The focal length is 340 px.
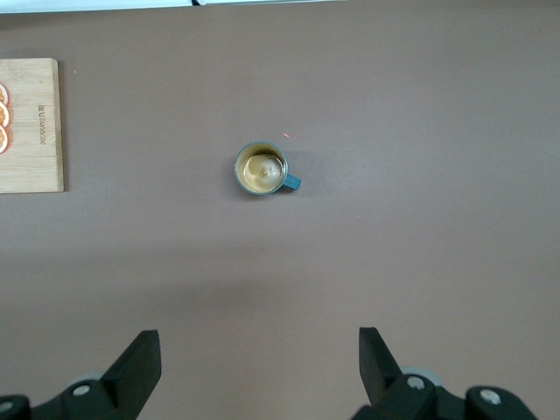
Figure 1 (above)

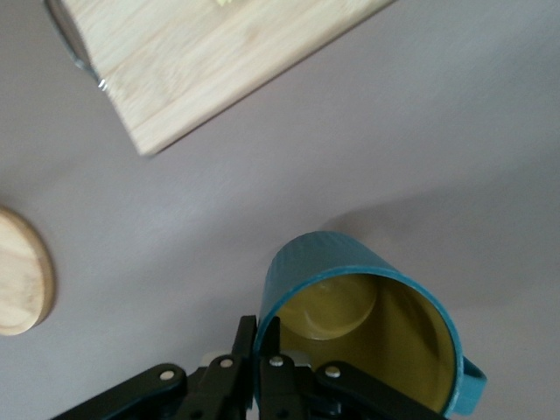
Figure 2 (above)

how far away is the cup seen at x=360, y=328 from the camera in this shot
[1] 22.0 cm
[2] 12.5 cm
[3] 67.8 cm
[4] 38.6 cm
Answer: [1] 22.0 cm
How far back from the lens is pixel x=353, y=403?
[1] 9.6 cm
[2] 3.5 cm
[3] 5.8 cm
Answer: [1] 9.6 cm
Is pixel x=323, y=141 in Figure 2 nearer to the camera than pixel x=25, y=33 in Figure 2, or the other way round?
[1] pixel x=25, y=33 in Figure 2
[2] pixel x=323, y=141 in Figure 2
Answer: [2] pixel x=323, y=141 in Figure 2
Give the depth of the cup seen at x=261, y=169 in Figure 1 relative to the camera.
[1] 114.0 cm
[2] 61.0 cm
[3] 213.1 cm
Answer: [2] 61.0 cm
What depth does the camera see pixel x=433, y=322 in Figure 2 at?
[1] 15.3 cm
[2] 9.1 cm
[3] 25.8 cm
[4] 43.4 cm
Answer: [1] 15.3 cm
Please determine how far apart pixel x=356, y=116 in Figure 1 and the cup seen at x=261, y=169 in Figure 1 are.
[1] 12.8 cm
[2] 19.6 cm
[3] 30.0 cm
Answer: [2] 19.6 cm
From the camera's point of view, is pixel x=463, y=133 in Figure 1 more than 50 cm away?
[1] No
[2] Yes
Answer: [2] Yes
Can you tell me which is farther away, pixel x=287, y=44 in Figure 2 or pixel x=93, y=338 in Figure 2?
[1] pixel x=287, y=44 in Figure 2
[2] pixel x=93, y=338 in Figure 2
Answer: [2] pixel x=93, y=338 in Figure 2
